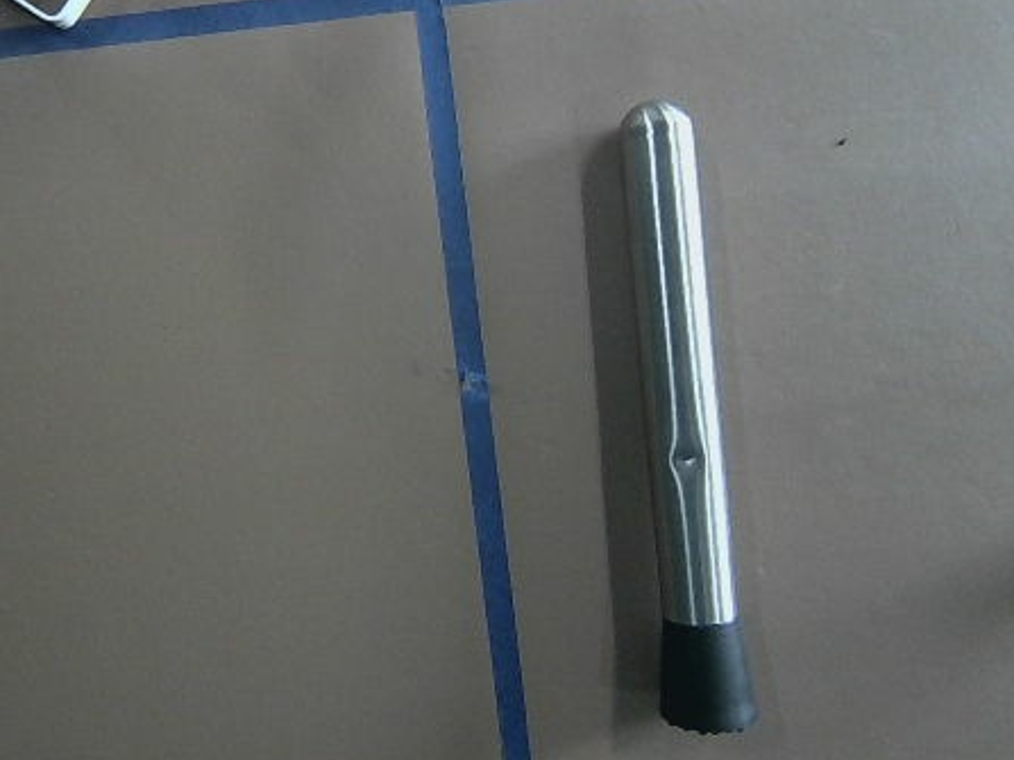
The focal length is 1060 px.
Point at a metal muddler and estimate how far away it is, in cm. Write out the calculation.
Location: (706, 697)
Edges: (642, 106), (711, 730)
Size in pixels = sqrt((711 - 642)^2 + (730 - 106)^2) = 628 px
Real size: about 20.8 cm
Distance = focal length * real size / size in pixels = 1060 * 20.8 / 628 = 35.1 cm
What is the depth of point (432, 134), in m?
0.360
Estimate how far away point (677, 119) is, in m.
0.348
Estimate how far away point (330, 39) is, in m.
0.358
